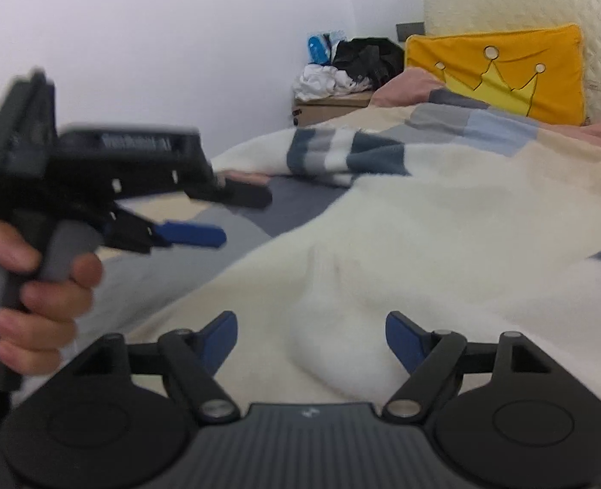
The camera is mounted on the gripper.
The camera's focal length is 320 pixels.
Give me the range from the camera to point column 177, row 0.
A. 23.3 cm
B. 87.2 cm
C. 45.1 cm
B.

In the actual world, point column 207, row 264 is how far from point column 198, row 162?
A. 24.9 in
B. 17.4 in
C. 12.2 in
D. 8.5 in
D.

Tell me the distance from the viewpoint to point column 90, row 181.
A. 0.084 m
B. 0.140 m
B.

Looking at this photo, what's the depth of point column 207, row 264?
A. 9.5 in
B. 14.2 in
B.

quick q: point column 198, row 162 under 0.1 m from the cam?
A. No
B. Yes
A.

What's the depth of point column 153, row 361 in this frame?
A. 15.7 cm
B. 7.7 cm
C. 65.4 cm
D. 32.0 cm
B.

